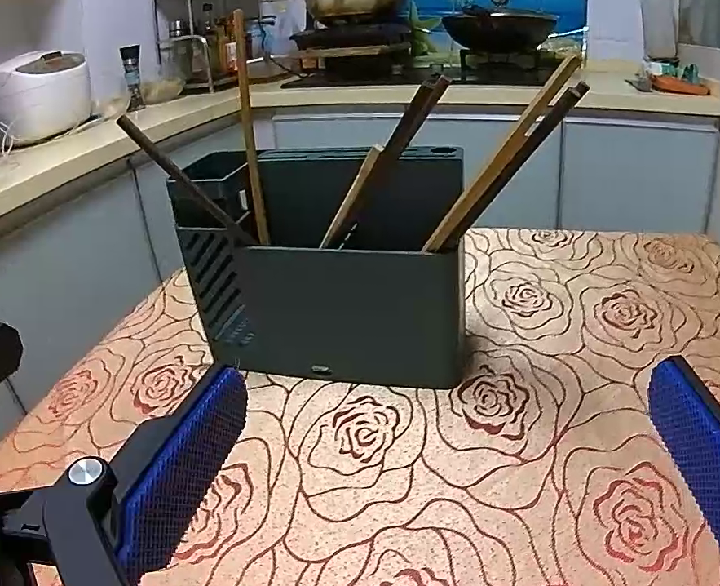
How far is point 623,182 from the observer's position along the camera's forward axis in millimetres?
1019

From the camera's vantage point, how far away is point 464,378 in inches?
14.66

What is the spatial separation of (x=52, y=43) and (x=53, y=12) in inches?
3.52

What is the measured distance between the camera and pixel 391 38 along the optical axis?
48.87 inches

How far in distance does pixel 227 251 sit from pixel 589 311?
1.026 ft

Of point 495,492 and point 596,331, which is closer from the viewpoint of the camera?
point 495,492

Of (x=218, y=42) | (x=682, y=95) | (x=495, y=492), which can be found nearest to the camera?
(x=495, y=492)

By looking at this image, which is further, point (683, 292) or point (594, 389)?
point (683, 292)

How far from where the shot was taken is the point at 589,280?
1.550 ft

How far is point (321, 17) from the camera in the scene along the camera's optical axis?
126.3cm

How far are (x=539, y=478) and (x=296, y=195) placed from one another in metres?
0.253

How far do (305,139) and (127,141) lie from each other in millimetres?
500

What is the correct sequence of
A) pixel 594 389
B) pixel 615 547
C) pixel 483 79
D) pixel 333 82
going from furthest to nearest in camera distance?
pixel 333 82, pixel 483 79, pixel 594 389, pixel 615 547

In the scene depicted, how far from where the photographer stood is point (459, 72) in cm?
124.6

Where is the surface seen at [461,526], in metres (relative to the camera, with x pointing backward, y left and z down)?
(-0.260, -0.052, 0.134)

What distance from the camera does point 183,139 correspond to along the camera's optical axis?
1035 millimetres

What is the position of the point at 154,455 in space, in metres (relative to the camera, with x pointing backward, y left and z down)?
(-0.084, 0.038, 0.030)

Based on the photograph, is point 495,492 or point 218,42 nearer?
point 495,492

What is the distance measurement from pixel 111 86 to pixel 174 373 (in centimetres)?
114.8

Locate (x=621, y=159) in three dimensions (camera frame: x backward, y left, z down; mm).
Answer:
(-995, -587, -294)

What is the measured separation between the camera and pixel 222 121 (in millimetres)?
1164

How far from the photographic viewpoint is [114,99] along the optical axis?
118.3 centimetres

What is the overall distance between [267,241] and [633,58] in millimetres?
1498
